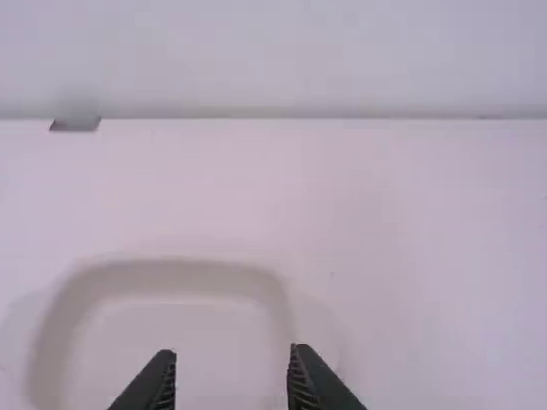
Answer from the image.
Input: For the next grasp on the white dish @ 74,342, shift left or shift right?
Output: left
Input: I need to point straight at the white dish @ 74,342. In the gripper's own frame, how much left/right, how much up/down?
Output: left by 12.5 cm, down by 14.4 cm
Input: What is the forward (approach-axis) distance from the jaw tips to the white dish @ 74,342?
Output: about 16.4 cm
